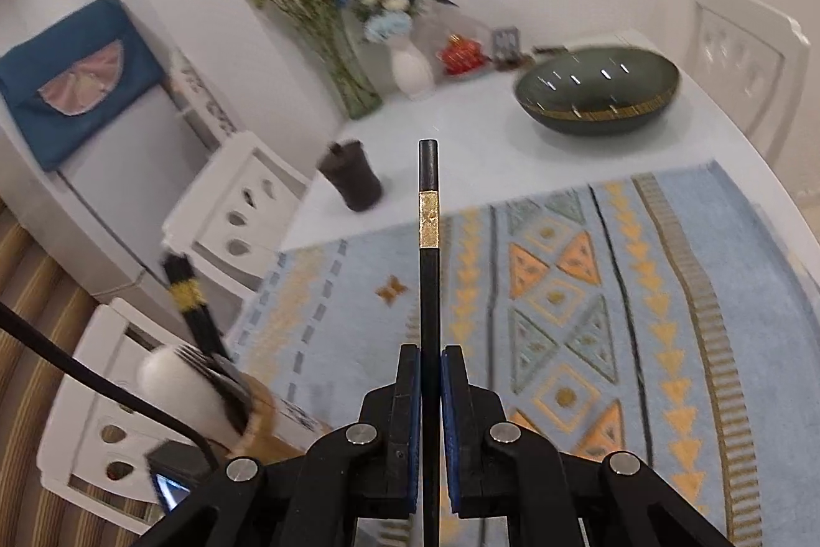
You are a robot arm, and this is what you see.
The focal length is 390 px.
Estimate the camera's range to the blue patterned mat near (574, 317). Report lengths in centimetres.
32.8cm from the camera.
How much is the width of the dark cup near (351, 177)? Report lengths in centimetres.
My estimate is 6.4cm.
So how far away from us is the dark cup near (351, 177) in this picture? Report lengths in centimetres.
56.2cm, roughly.
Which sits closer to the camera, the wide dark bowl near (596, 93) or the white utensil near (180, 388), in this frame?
The white utensil, I think.
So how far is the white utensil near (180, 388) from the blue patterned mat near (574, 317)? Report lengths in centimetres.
approx 34.2cm
